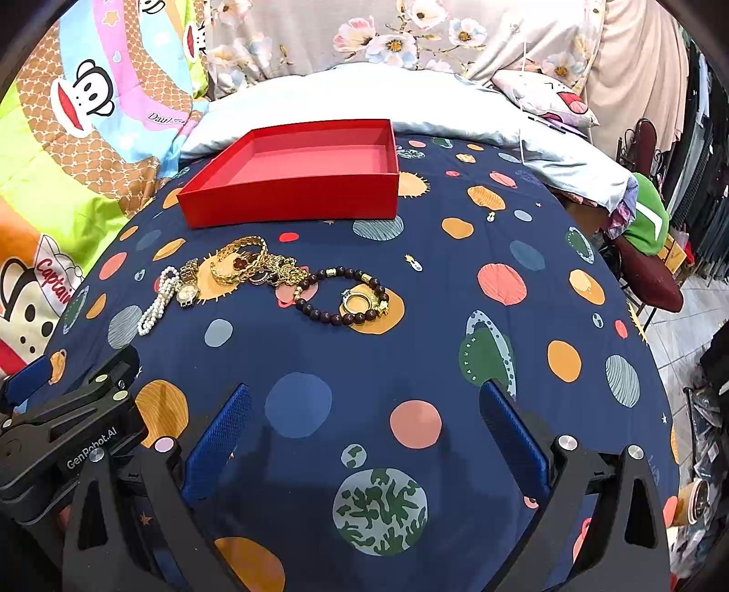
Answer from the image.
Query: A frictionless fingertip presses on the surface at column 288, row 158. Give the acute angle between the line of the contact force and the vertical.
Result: 1°.
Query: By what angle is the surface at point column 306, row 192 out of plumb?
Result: 2°.
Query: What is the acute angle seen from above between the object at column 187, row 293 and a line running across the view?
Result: 66°.
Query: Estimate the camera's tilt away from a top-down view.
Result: 41°.
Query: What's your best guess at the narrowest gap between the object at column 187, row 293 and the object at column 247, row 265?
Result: 1.5 centimetres.
